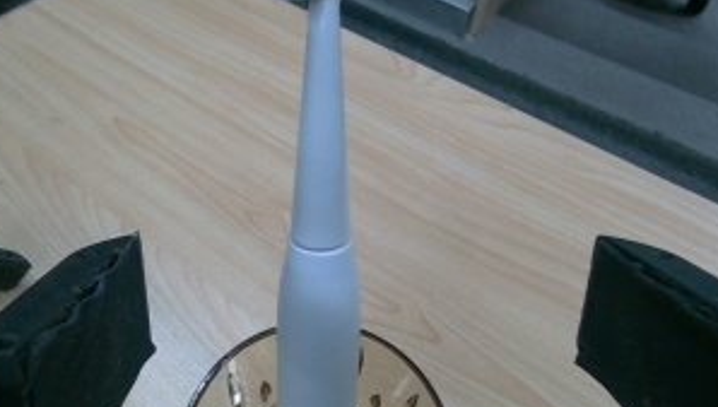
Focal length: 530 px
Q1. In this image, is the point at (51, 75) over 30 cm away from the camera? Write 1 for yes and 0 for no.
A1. 1

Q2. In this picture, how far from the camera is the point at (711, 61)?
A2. About 146.1 cm.

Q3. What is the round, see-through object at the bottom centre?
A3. A glass cup

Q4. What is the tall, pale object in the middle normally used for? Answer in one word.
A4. Brushing

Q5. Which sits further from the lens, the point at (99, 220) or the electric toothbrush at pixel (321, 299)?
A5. The point at (99, 220).

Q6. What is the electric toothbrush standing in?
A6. The electric toothbrush is standing in a clear glass.

